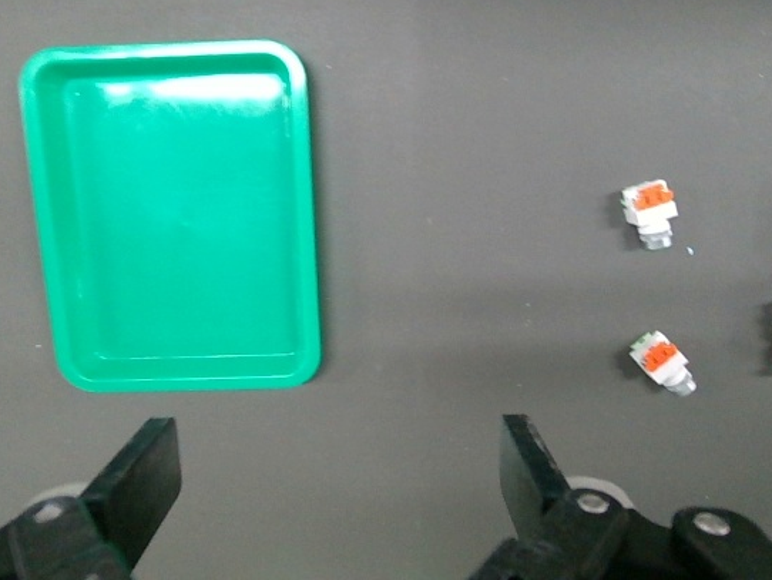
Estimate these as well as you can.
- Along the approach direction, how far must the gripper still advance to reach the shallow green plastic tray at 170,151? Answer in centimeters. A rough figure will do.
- Approx. 39 cm
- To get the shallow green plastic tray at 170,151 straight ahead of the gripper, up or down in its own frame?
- Up
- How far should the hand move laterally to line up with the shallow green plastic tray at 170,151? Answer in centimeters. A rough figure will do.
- 19 cm left
